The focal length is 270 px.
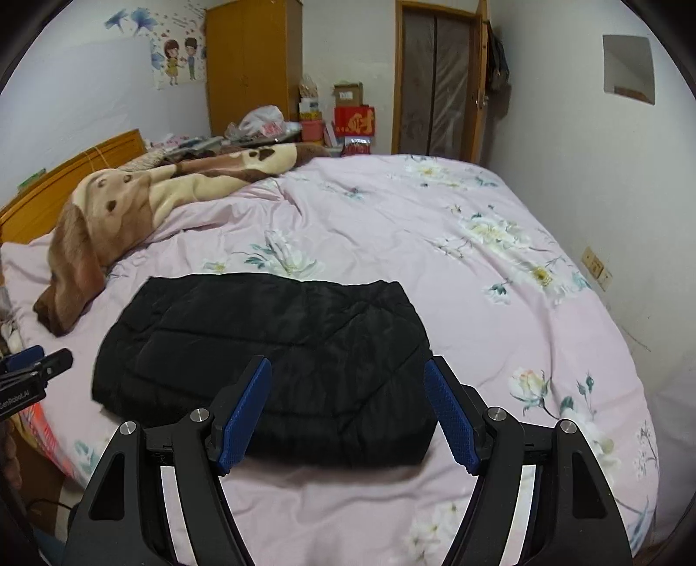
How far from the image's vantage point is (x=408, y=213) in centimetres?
71.3

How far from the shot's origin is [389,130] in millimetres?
2430

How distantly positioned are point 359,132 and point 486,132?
1.376 m

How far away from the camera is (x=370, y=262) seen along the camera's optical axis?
0.571 m

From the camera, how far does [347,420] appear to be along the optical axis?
0.788ft

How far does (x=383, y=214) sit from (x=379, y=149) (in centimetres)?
228.1

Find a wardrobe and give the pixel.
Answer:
(252,65)

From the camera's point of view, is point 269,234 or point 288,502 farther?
point 269,234

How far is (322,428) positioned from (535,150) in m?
2.152

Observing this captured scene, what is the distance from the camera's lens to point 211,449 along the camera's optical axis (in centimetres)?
6.2

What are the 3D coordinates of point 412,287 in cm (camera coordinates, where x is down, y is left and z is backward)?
(-0.9, -12.8, -51.4)

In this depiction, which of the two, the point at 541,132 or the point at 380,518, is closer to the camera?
the point at 380,518

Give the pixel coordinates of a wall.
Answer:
(609, 174)

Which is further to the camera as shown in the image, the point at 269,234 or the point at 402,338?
the point at 269,234

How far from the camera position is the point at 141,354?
0.285 meters

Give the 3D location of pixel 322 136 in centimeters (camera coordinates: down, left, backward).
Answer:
(-156.5, 23.7, -235.7)

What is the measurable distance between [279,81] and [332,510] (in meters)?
2.617

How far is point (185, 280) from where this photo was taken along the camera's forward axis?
1.293ft

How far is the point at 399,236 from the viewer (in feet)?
2.065
